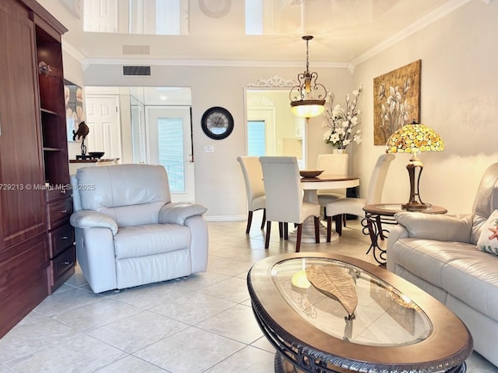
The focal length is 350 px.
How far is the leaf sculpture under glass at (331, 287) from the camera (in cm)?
176.8
